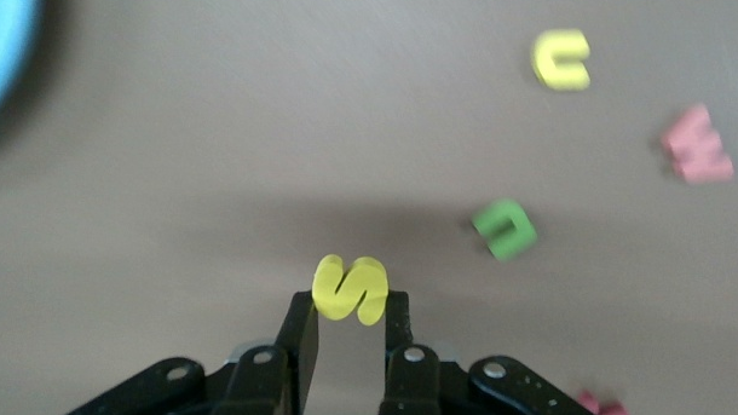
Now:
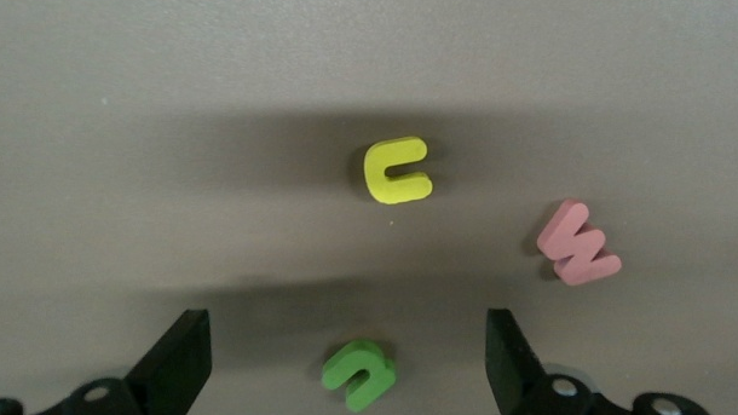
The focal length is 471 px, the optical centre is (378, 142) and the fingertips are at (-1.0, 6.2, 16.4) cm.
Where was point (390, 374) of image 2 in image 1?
[532, 230]
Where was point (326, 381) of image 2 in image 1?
[477, 225]
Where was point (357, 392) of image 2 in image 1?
[504, 240]
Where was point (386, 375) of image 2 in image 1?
[529, 231]
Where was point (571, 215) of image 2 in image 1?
[696, 116]
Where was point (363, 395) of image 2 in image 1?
[509, 243]
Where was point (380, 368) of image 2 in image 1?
[526, 222]
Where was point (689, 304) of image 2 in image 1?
out of view
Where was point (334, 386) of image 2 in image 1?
[483, 230]
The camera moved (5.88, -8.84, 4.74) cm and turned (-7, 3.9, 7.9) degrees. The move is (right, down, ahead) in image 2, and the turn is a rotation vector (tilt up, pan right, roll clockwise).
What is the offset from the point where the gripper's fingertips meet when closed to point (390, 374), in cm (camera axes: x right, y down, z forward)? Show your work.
In image 1: (532, 230)
Lens distortion: small
Corrected for the turn = (532, 230) rotated by (7, -3.9, -7.9) degrees = (502, 151)
Disparity in y = 151 − 374 = -223 px
Pixels from centre = 151 − 142 = 9 px
Depth = (focal length × move down − pixels from centre × move ahead) ÷ disparity = (471 × (-8.84) − 9 × 4.74) ÷ (-223) = (-4163.64 − 42.66) ÷ (-223) = -4206.3 ÷ (-223) = 18.9 cm
Right of the camera = (x − centre x) × depth ÷ focal length = (390 − 378) × 18.9 ÷ 471 = 0.5 cm
Down from the camera = (y − centre y) × depth ÷ focal length = (374 − 142) × 18.9 ÷ 471 = 9.3 cm
From the fingertips = (right, down, depth) − fingertips = (0.5, 9.3, 18.9) − (-1.0, 6.2, 16.4) = (1.5, 3.1, 2.5) cm
Between the fingers? no
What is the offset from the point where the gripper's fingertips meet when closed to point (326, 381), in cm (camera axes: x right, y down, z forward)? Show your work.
In image 1: (477, 225)
Lens distortion: small
Corrected for the turn = (477, 225) rotated by (7, -3.9, -7.9) degrees = (449, 154)
Disparity in y = 154 − 381 = -227 px
Pixels from centre = 154 − 142 = 12 px
Depth = (focal length × move down − pixels from centre × move ahead) ÷ disparity = (471 × (-8.84) − 12 × 4.74) ÷ (-227) = (-4163.64 − 56.88) ÷ (-227) = -4220.52 ÷ (-227) = 18.6 cm
Right of the camera ≈ -2.1 cm
Down from the camera ≈ 9.6 cm
From the fingertips = (right, down, depth) − fingertips = (-2.1, 9.6, 18.6) − (-1.0, 6.2, 16.4) = (-1.1, 3.4, 2.2) cm
Between the fingers? no
